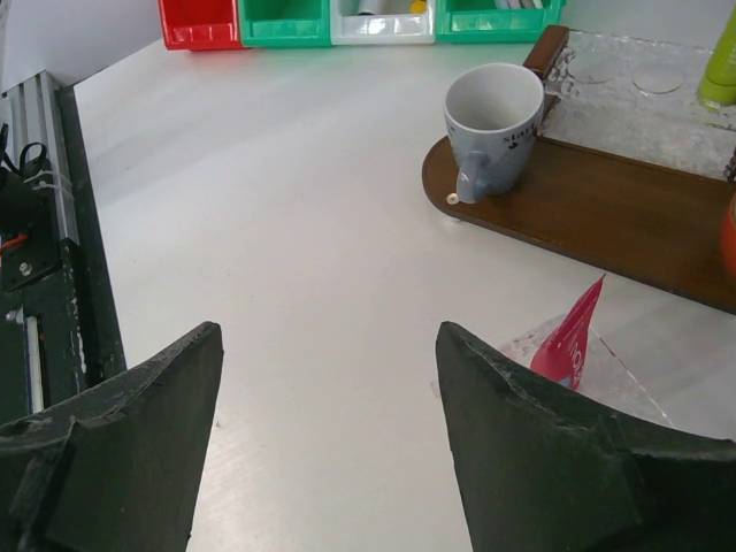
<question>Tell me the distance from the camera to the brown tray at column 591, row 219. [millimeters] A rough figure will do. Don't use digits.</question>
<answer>three hundred ninety-six millimetres</answer>
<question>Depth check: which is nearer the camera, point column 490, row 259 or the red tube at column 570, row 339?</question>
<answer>the red tube at column 570, row 339</answer>
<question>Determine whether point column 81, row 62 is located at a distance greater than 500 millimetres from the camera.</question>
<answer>yes</answer>
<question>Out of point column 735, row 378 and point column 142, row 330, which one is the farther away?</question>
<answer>point column 142, row 330</answer>
